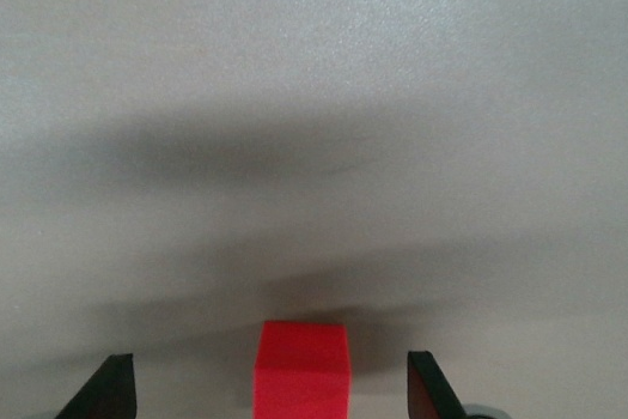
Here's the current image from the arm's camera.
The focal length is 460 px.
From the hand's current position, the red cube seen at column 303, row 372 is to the right.
